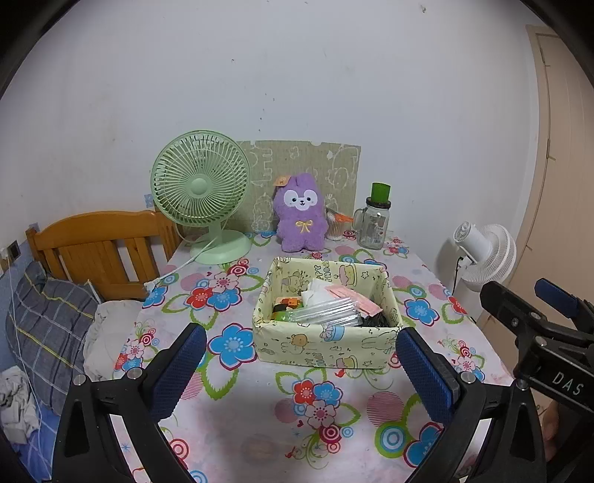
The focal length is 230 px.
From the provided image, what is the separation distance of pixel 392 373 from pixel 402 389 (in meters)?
0.033

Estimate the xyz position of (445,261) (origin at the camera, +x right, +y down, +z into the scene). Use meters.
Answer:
(0.668, 0.005, 0.892)

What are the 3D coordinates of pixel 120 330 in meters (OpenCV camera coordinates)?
(-0.447, 0.176, 0.420)

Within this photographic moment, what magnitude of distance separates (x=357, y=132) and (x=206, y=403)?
2.413 feet

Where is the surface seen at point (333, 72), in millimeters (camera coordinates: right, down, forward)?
(98, -535, 483)

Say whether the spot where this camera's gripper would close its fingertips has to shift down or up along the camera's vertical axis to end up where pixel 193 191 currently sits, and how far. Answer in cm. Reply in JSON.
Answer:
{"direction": "up", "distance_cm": 17.0}

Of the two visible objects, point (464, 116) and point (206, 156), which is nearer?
point (206, 156)

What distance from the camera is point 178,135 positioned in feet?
1.716

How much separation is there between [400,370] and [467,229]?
0.631 meters

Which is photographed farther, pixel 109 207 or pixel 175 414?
pixel 109 207

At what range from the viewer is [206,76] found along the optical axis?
1.454 ft

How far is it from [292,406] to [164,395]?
24.8cm

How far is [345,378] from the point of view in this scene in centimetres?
30.1

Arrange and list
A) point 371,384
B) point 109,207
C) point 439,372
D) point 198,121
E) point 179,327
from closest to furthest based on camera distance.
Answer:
1. point 439,372
2. point 371,384
3. point 179,327
4. point 198,121
5. point 109,207

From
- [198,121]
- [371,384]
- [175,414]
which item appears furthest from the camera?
[198,121]

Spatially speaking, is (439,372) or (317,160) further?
(317,160)

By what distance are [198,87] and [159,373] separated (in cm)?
69.5

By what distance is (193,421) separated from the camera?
22.3 cm

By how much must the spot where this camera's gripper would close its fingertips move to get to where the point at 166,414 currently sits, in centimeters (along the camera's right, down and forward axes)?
(-5.1, 2.5, -6.8)

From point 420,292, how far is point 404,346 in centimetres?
44.4

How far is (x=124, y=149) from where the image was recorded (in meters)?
0.497

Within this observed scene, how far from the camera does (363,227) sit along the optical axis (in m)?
0.629

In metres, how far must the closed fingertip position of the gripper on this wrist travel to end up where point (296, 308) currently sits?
0.219

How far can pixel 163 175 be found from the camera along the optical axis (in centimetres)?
38.2

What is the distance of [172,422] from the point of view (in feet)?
0.701

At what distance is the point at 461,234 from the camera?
0.676 m

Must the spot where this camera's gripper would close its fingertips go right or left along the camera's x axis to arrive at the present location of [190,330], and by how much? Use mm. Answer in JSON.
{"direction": "left", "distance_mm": 51}
